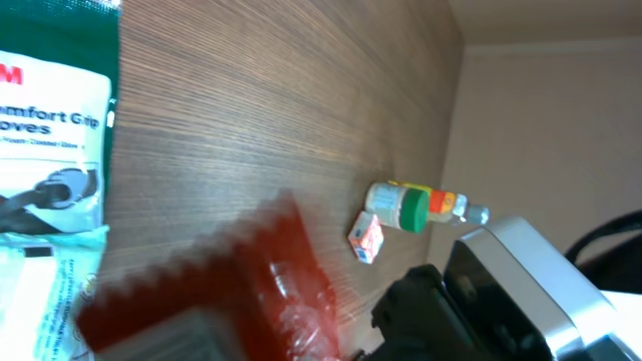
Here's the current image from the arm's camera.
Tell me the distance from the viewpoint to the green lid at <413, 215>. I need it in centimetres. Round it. 47
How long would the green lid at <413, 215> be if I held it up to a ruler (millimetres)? 62
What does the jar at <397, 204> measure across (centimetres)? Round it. 6
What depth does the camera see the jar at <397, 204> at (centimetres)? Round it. 48
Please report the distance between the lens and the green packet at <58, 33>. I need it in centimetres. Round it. 16
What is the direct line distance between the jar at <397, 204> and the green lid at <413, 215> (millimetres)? 28
